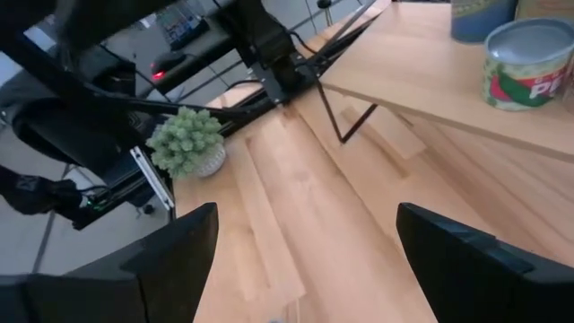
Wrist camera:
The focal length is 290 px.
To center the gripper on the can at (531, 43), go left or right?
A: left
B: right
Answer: B
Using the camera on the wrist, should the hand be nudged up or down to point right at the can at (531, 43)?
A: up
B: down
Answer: A
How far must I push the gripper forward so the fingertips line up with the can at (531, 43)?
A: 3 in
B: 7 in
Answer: B
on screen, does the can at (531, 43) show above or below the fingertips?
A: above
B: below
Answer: A
